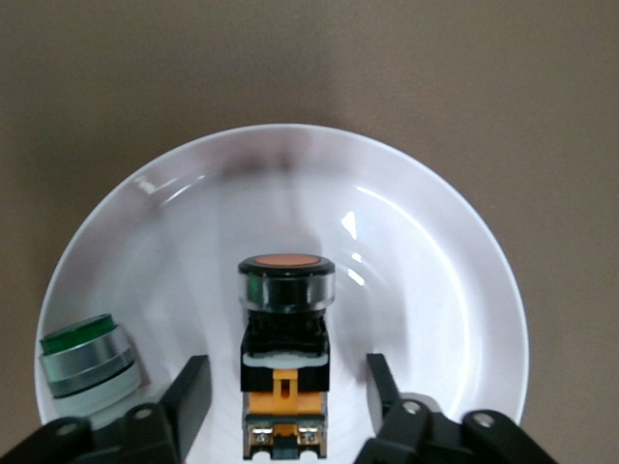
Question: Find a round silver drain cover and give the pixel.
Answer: I don't see a round silver drain cover.

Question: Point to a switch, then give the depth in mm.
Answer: column 285, row 360, 120 millimeters

